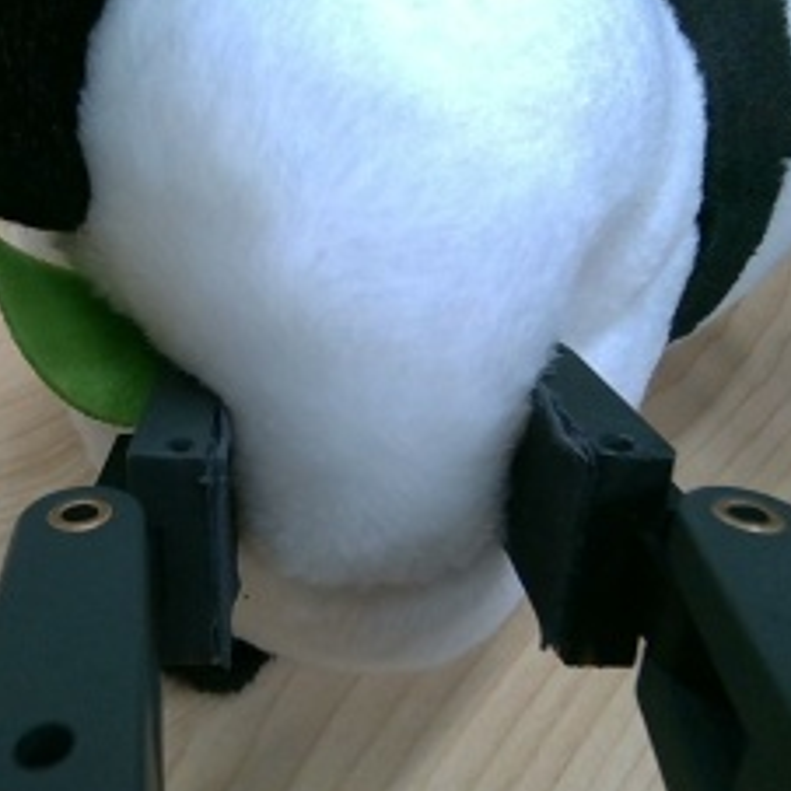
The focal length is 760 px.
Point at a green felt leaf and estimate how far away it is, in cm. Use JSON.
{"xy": [89, 351], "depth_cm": 9.7}
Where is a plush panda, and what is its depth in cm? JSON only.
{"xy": [386, 169], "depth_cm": 8.7}
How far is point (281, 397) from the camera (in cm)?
8.4
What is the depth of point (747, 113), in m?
0.112
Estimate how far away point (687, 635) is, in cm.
7.0
